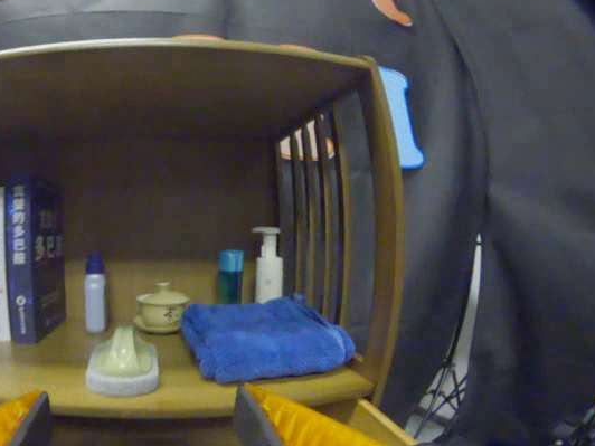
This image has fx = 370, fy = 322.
**Which is closer to where the photo was taken from, the point at [293, 277] or the point at [251, 62]? Answer in JSON.**
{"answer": "point at [251, 62]"}

**Which is closer to where the photo was taken from, the point at [113, 386] or the point at [139, 101]? Answer in JSON.**
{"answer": "point at [113, 386]"}

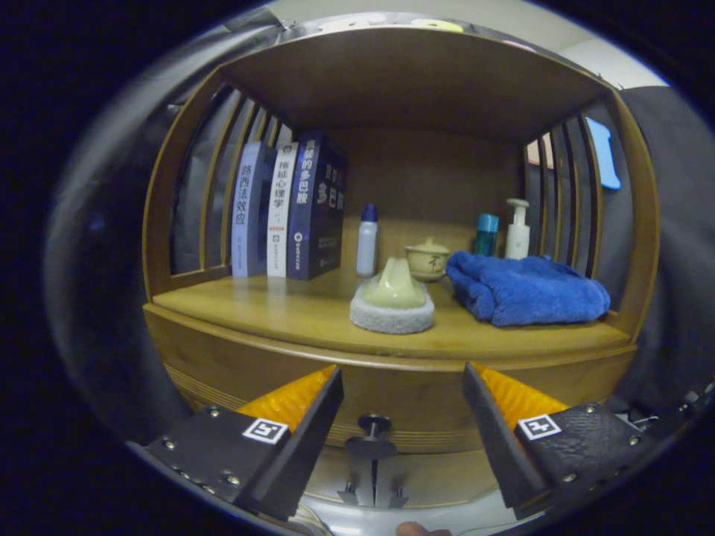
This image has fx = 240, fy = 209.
**Which is closer to where the photo was taken from, the point at [357, 422] or the point at [523, 434]? Answer in JSON.**
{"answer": "point at [523, 434]"}

**Which is closer to where the photo was taken from, the point at [307, 138] or the point at [380, 182]? Answer in JSON.**
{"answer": "point at [307, 138]"}

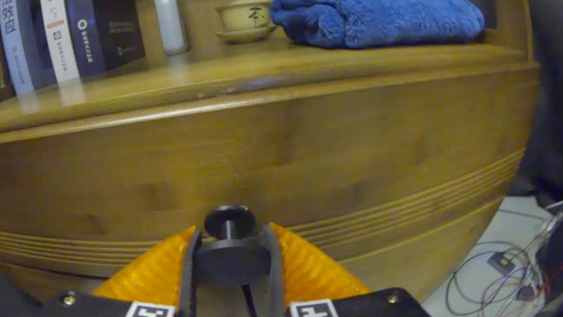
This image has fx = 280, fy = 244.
**Which is closer to where the photo was taken from, the point at [380, 210] or the point at [114, 224]? Answer in JSON.**
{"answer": "point at [114, 224]"}

**Which is closer to where the photo was taken from, the point at [160, 309] or the point at [160, 211]? Answer in JSON.**
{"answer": "point at [160, 309]"}

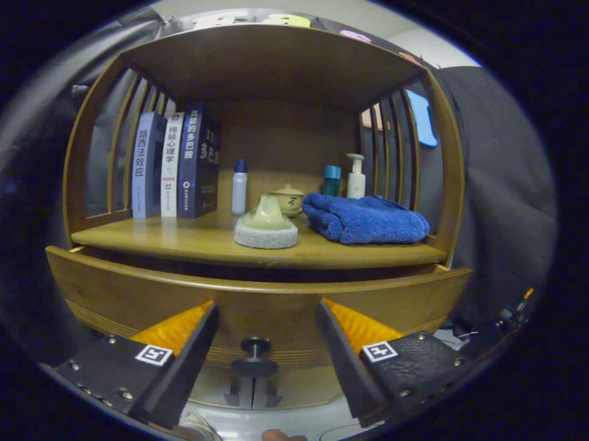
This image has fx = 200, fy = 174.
**Which is closer to where the photo was taken from, the point at [386, 214] or the point at [182, 201]? Answer in JSON.**
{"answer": "point at [386, 214]"}

**Which is closer to where the photo was taken from, the point at [227, 106] or the point at [260, 267]? Answer in JSON.**
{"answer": "point at [260, 267]"}

